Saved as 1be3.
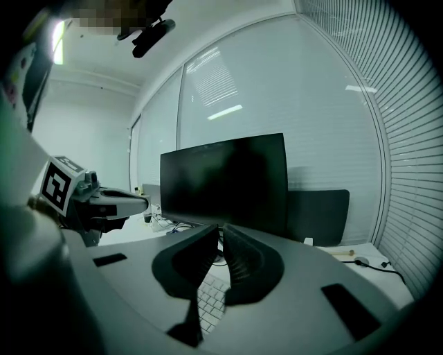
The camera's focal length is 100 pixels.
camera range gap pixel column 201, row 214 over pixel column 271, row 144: 4 inches.
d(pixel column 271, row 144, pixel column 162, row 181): 22 inches.
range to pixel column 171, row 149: 37 inches.
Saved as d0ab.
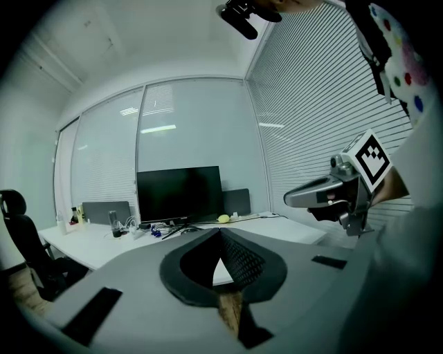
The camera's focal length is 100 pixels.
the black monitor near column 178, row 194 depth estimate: 28 inches.
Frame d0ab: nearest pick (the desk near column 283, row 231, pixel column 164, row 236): The desk near column 283, row 231.
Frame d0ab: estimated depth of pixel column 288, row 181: 31 inches.
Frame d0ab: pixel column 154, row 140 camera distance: 36 inches.
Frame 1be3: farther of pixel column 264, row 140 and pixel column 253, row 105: Pixel column 253, row 105.
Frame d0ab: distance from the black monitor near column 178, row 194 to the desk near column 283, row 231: 29 inches.
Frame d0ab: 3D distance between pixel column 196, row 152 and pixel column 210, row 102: 25 inches.
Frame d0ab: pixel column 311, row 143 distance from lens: 21 inches.
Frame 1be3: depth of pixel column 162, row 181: 21 inches.
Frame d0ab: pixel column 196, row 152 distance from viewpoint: 38 inches.
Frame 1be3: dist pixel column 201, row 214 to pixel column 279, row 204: 12 inches.
